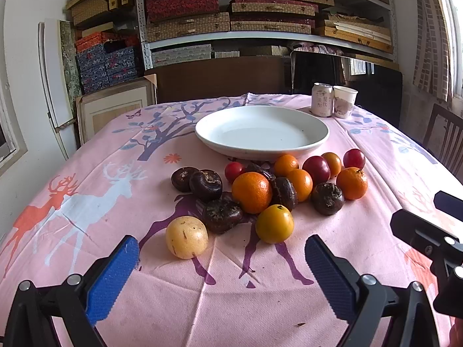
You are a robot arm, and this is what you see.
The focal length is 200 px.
Input: If a robot mixed up left and right and fetched what it thought was the left one of the pale yellow fruit at (186, 234) and the small red tomato at (353, 158) in this image, which would it bring, the pale yellow fruit at (186, 234) or the small red tomato at (353, 158)?
Output: The small red tomato
Input: Which of the pale yellow fruit at (186, 234) or the small red tomato at (353, 158) does not have the other one to its right, from the camera's view?
Output: The small red tomato
Input: If this photo were flipped upside down, would the pale yellow fruit at (186, 234) appear above the small red tomato at (353, 158)?
Output: Yes
